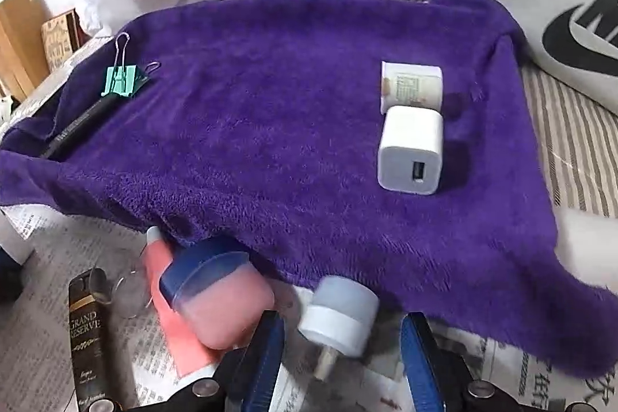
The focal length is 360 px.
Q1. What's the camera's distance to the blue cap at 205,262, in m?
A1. Around 0.119 meters.

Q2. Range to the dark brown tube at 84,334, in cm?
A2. 11.8 centimeters, roughly.

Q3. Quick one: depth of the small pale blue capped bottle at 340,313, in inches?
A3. The depth is 4.3 inches.

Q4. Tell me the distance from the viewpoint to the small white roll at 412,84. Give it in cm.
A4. Roughly 16.6 centimeters.

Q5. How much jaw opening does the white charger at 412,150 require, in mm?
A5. Probably around 26 millimeters.

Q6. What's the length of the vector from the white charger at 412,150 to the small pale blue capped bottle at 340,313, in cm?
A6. Straight line: 7.0 centimeters.

